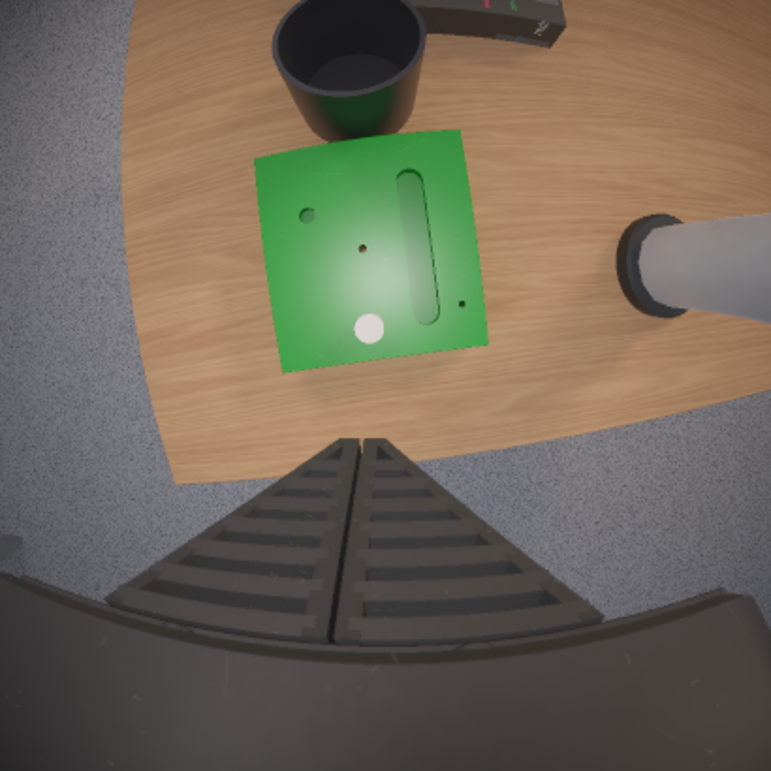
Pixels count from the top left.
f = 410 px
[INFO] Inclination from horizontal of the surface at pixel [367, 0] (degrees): 90 degrees
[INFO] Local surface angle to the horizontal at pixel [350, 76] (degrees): 0 degrees
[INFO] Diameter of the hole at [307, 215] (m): 0.01 m
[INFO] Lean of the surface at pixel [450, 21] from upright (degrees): 0 degrees
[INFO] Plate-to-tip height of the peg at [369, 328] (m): 0.02 m
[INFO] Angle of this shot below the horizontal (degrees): 77 degrees
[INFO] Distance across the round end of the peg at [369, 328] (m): 0.02 m
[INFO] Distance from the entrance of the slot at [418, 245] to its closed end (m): 0.01 m
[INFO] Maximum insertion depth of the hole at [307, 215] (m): 0.01 m
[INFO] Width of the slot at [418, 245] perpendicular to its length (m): 0.02 m
